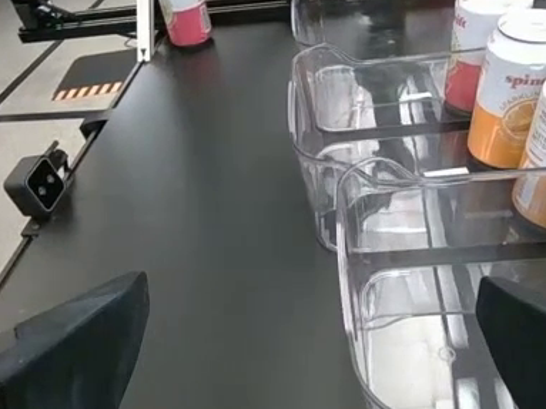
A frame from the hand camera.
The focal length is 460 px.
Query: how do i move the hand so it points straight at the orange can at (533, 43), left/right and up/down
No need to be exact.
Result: right: 7 inches and up: 2 inches
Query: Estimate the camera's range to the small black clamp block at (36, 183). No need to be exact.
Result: about 18 inches
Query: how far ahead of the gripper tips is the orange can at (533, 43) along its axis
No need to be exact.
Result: about 10 inches
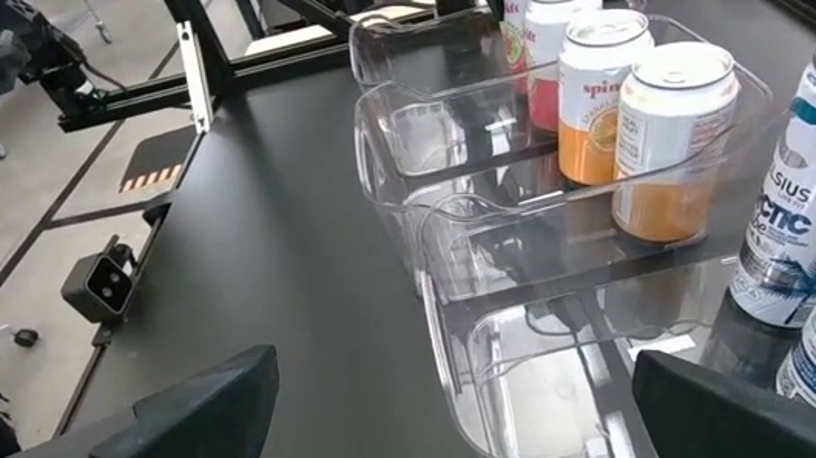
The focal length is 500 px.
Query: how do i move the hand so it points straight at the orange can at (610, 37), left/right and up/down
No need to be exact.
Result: right: 5 inches and up: 4 inches
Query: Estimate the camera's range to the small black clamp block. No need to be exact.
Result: about 17 inches
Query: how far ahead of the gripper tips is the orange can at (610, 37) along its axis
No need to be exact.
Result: about 11 inches
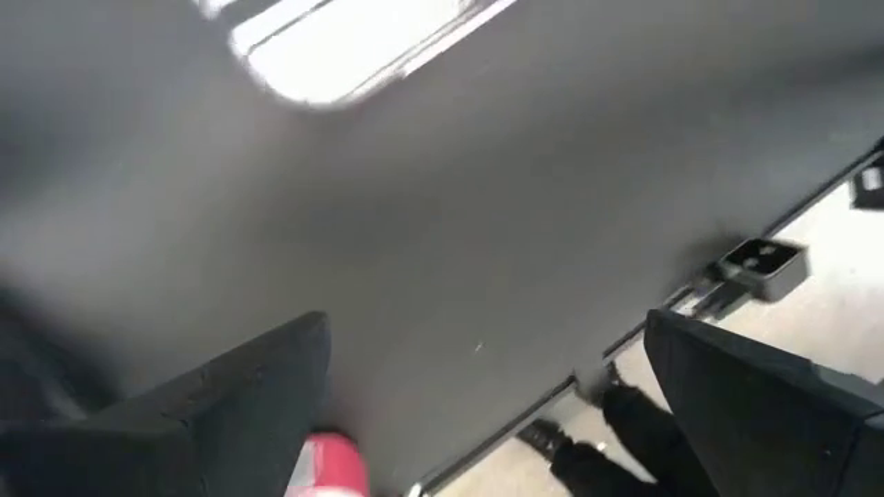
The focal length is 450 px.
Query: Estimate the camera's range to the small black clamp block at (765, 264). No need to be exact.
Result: about 13 inches
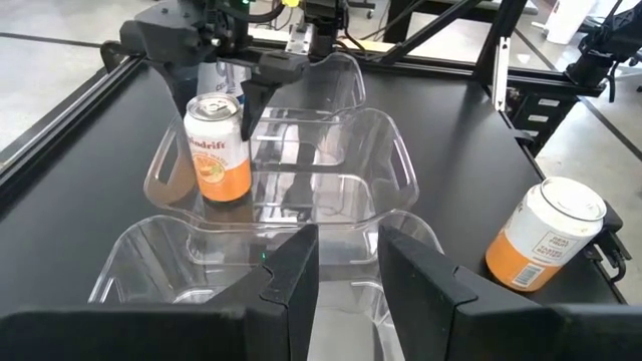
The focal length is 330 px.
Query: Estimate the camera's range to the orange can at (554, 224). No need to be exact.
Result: about 11 inches
